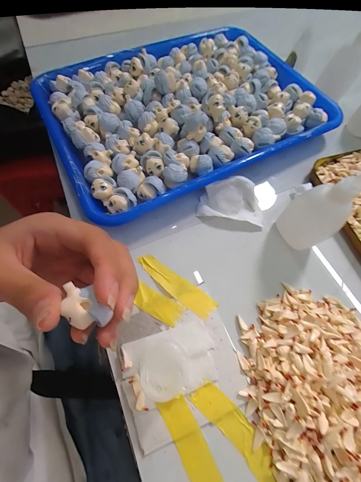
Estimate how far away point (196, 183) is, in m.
0.242
